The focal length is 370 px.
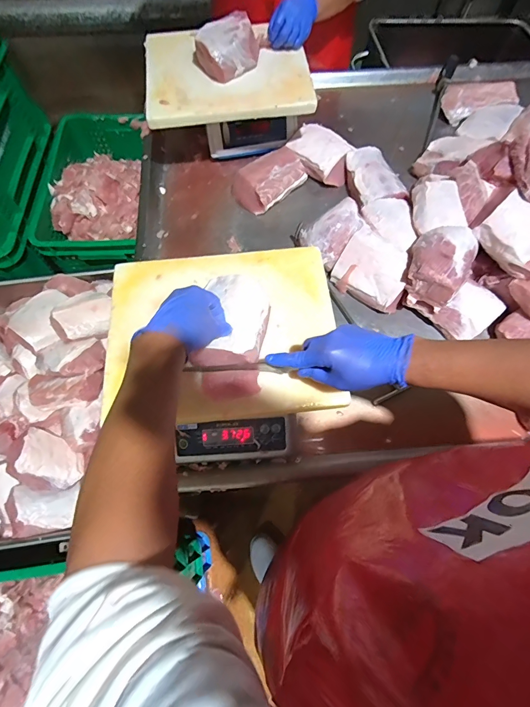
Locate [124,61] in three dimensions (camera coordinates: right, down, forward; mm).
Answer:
(-682, -1413, 1771)

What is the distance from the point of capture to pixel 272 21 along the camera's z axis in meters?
0.818

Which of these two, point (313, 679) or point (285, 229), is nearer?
point (313, 679)

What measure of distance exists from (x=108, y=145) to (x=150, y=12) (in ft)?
2.438

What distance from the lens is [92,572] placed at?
0.227 meters

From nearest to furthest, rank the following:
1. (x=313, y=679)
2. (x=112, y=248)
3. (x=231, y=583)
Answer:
(x=313, y=679)
(x=112, y=248)
(x=231, y=583)

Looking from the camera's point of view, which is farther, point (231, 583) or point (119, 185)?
point (231, 583)

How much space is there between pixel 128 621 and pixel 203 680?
0.054 metres

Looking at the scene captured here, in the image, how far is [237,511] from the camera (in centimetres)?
137.8

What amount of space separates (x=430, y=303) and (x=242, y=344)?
0.412 m

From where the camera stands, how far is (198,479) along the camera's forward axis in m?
0.626

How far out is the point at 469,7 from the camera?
1950 millimetres

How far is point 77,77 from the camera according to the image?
6.261 ft

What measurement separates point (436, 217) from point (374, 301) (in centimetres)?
21.8

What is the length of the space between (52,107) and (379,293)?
7.816 feet

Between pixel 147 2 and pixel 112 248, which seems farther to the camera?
pixel 147 2

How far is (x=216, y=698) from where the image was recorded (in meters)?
0.162

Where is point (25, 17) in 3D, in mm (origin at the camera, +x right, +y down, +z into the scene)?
(-949, -1331, 1449)

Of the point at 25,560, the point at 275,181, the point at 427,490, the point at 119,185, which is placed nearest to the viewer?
the point at 427,490

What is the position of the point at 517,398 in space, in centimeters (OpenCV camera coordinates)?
(26.1, 4.7, 37.9)

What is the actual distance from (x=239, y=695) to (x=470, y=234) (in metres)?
0.795

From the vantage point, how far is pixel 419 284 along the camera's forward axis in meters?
0.692

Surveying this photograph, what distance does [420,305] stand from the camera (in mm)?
739
